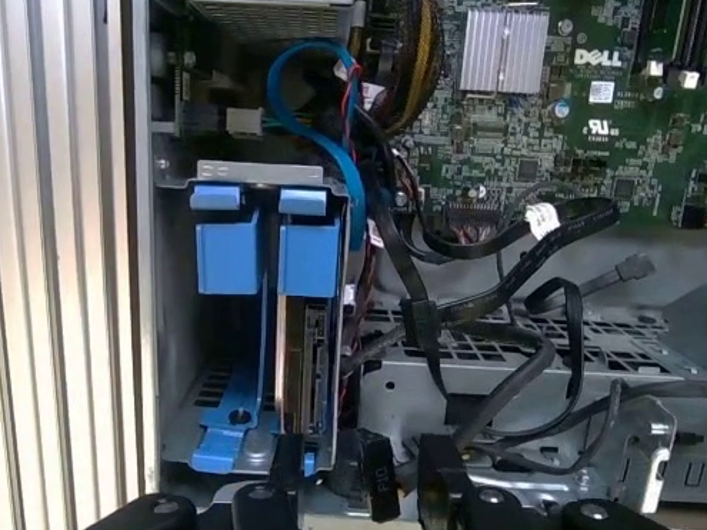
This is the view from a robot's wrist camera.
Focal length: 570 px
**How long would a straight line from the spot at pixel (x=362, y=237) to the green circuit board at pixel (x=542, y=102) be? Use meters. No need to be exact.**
0.14

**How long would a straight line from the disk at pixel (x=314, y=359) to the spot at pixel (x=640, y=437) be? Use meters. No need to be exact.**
0.14

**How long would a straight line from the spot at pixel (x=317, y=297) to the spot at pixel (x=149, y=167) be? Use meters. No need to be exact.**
0.08

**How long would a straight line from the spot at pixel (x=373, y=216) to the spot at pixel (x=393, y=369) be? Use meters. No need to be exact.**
0.08

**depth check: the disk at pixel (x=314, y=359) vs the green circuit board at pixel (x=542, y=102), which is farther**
green circuit board

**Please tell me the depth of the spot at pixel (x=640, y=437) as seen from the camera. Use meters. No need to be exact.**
0.24

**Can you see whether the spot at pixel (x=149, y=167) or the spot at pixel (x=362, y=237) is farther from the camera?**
spot at pixel (x=362, y=237)

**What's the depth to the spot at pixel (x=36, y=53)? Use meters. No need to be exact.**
0.33

